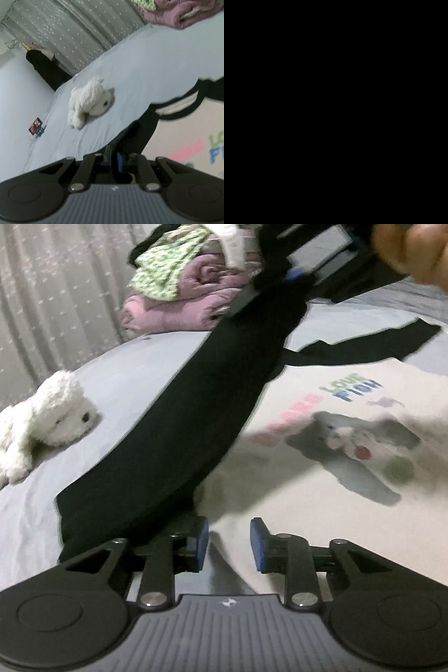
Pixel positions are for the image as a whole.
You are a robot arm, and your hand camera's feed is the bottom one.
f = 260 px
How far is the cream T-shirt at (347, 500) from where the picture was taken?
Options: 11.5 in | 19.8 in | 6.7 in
6.7 in
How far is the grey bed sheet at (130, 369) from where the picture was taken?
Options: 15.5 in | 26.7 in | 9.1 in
26.7 in
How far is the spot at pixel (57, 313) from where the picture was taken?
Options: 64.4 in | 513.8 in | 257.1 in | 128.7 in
64.4 in
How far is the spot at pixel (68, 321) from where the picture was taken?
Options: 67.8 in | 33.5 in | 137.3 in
67.8 in
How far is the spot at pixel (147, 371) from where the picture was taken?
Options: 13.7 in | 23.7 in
23.7 in
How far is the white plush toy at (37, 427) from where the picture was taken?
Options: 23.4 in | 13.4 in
13.4 in
